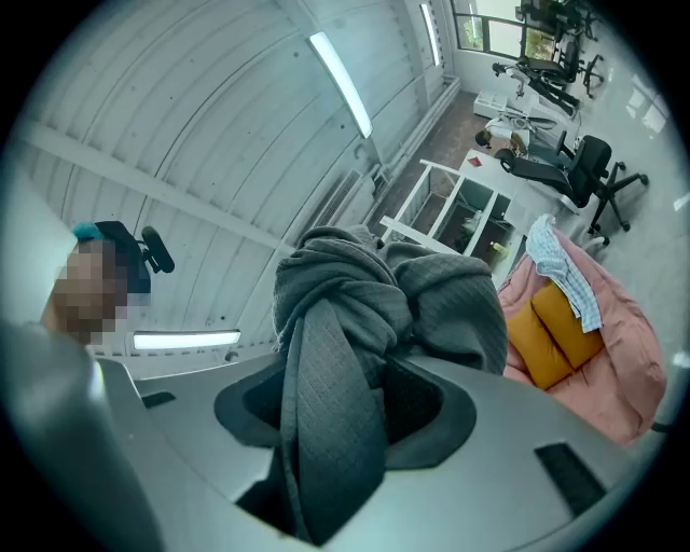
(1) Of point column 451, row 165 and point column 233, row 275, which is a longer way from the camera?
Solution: Point column 451, row 165
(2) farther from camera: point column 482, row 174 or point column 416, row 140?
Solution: Point column 416, row 140
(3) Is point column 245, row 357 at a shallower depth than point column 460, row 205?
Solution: No
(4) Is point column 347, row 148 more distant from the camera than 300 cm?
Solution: No
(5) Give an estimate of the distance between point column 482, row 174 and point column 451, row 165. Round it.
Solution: 106 cm
